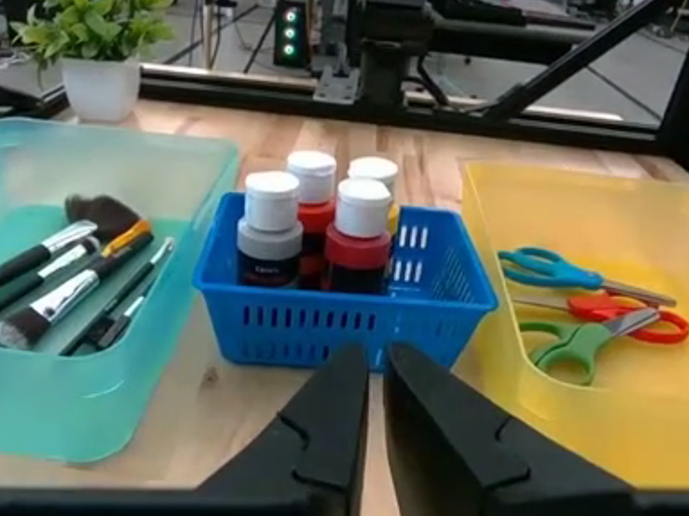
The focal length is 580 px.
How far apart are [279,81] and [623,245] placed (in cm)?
48.8

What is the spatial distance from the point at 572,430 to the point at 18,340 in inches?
10.94

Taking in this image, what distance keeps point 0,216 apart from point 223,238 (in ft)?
0.675

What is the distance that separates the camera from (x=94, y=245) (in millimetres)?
397

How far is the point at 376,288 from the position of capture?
0.311m

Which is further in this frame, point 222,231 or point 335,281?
point 222,231

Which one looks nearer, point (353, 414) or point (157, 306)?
point (353, 414)

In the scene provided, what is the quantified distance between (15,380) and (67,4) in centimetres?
45.9

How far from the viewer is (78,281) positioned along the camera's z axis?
0.350 metres

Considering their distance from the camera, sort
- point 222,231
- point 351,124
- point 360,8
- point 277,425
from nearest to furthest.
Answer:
1. point 277,425
2. point 222,231
3. point 360,8
4. point 351,124

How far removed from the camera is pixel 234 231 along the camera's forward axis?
373 mm

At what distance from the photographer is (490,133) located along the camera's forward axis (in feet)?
2.405

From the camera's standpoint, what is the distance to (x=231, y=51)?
1.294 m

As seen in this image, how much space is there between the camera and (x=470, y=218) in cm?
40.7

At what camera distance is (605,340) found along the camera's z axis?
35.7 centimetres

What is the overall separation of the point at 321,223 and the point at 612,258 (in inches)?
10.85

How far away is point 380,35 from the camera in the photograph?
66.8cm

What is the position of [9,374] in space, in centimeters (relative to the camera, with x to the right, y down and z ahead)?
(-13.0, 4.5, 21.9)

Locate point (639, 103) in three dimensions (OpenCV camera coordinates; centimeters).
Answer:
(228.6, -120.2, 459.7)

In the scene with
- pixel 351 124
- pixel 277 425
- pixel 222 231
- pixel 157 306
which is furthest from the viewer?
pixel 351 124

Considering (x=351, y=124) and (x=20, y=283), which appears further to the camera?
(x=351, y=124)

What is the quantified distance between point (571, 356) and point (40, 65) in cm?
55.9

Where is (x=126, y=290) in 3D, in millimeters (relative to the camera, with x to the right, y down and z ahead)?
(-136, 20, 357)
